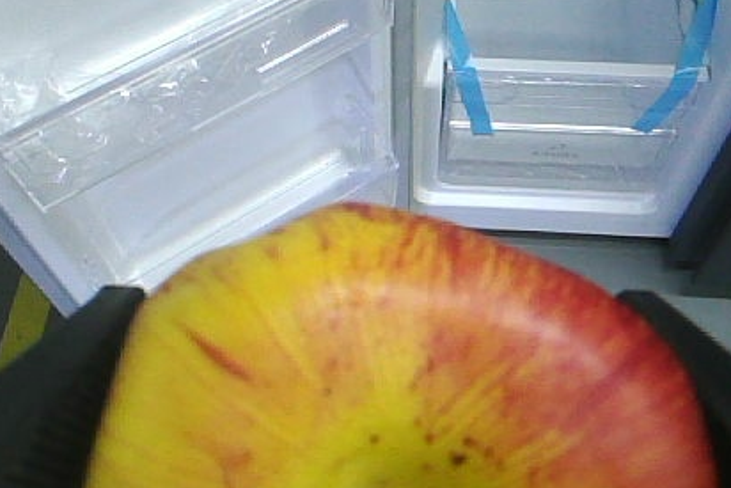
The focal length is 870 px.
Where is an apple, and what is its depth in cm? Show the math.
Pixel: (368, 396)
Edge pixels: (110, 395), (694, 395)
Size in pixels = 694 - 110 = 584 px
Physical size ≈ 6.0 cm
Distance = focal length × physical size / size in pixels = 870 × 6.0 / 584 = 8.9 cm
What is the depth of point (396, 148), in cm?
89.2
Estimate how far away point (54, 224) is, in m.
0.66
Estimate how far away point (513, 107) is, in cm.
106.7
